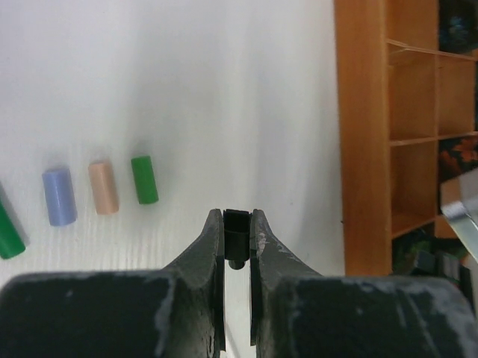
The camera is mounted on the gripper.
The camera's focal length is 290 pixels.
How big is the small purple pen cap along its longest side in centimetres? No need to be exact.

3

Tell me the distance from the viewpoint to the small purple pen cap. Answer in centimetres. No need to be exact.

16

